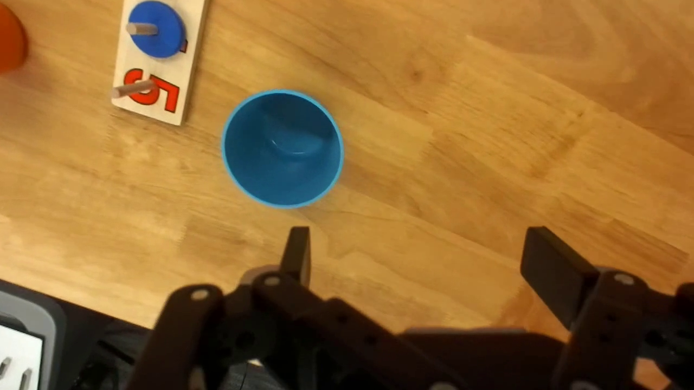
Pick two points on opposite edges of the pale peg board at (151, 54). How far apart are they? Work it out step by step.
Physical span ~ 5.7 cm
Opposite edges: (117, 48), (195, 63)
Span in the image = sqrt((195 - 117)**2 + (63 - 48)**2) = 79 px
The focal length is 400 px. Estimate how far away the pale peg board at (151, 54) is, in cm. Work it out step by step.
Distance from the camera = focal length * physical span / span in the image = 400 * 5.7 / 79 = 28.9 cm
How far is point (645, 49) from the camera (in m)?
0.31
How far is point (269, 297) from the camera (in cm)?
10.7
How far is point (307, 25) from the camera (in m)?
0.30
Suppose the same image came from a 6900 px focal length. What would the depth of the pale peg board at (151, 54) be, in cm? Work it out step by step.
Distance from the camera = focal length * physical span / span in the image = 6900 * 5.7 / 79 = 497.8 cm
